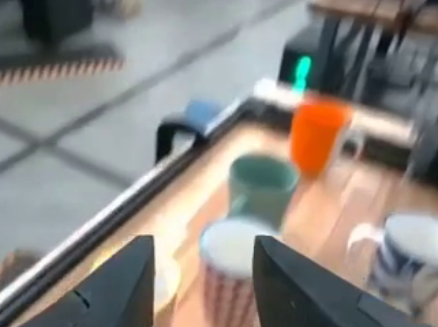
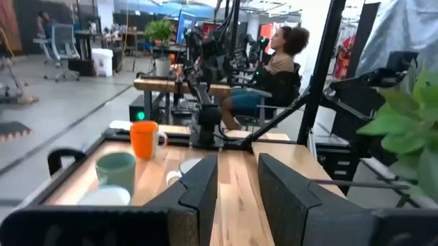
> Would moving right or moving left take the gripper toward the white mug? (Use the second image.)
left
